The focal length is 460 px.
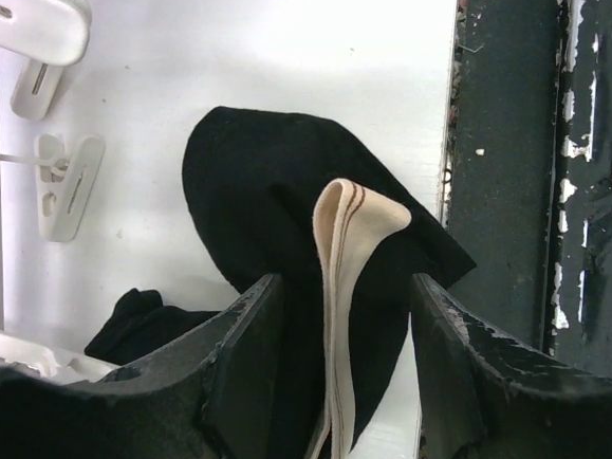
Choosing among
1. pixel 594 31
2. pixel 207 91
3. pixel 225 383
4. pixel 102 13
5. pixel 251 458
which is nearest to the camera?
pixel 225 383

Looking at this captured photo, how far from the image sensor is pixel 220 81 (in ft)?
0.73

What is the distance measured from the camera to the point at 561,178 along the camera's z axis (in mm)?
169

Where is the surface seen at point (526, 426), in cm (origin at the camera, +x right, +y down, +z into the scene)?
(2.5, 2.2, 4.9)

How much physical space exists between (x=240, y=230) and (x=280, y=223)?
0.056ft

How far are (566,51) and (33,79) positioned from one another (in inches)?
10.22

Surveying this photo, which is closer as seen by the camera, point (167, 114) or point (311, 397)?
point (311, 397)

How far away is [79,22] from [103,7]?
16.9cm

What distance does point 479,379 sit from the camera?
6.8cm

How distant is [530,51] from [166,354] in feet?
0.64

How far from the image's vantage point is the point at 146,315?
208 millimetres

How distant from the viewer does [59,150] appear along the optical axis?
245 millimetres

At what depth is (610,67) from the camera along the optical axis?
165 mm

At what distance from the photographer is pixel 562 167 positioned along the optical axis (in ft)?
0.56

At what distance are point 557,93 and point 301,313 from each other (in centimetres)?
14.3

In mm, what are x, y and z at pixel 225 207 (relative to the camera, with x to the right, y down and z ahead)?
(-32, -9, 187)

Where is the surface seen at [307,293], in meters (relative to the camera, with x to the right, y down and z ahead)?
(0.001, 0.025, 0.178)

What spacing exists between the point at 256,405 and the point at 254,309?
0.072 ft

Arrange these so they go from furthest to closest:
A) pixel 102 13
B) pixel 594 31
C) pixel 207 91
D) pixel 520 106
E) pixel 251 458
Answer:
pixel 102 13 → pixel 207 91 → pixel 520 106 → pixel 594 31 → pixel 251 458

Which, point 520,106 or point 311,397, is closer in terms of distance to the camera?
point 311,397

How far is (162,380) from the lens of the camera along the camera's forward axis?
0.231 feet

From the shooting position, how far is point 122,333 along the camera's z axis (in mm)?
204

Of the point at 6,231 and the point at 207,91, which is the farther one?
the point at 6,231
